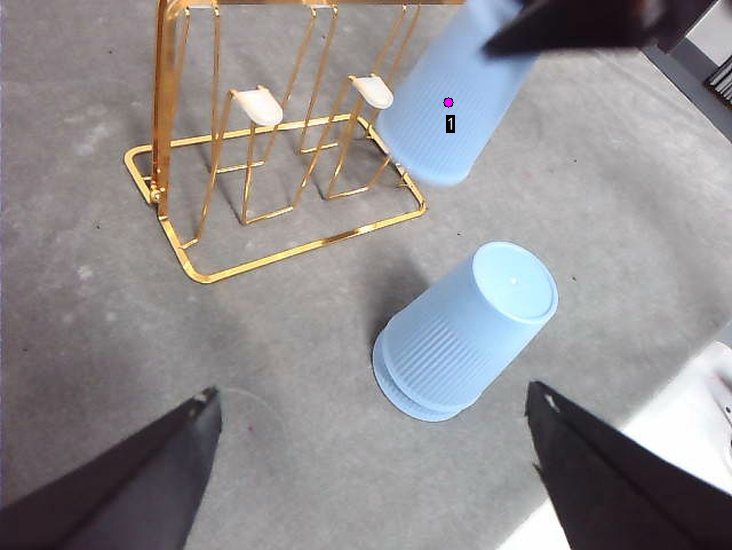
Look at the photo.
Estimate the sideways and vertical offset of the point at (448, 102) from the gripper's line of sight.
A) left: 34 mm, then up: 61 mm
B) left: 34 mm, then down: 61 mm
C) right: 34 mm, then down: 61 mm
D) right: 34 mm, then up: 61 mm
D) right: 34 mm, then up: 61 mm
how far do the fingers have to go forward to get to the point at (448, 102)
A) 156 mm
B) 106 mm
A) 156 mm
